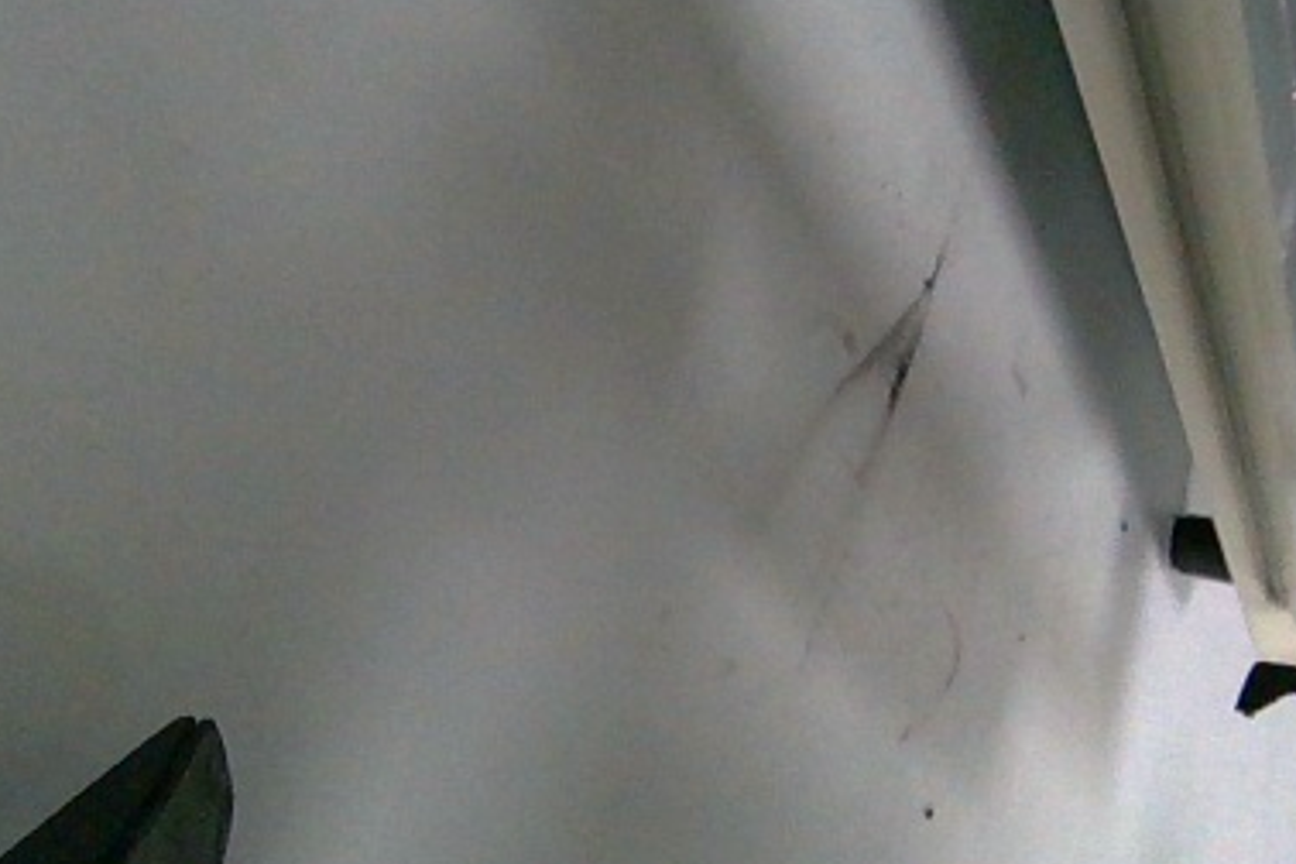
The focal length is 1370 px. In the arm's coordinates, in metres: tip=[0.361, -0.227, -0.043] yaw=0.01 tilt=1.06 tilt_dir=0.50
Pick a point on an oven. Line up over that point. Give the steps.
Oven: pixel (1157, 183)
Spot straight below the gripper: (369, 651)
Error right in the image ~ 0.120 m
Error up in the image ~ 0.051 m
Image right, in the arm's axes = (cos(yaw), sin(yaw)) = (cos(0.01), sin(0.01)) = (1.000, 0.010)
Image up, in the arm's axes = (-sin(yaw), cos(yaw)) = (-0.010, 1.000)
Move = error right * image right + error up * image up = 0.120 * (1.000, 0.010) + 0.051 * (-0.010, 1.000) = (0.119, 0.052) m
Goal = tip + move = (0.361, -0.227) + (0.119, 0.052) = (0.480, -0.175) m
Length of the move = sqrt(0.119**2 + 0.052**2) = 0.130 m
Lined up before the move (within 0.02 m)? 0.130 >= 0.02, so no
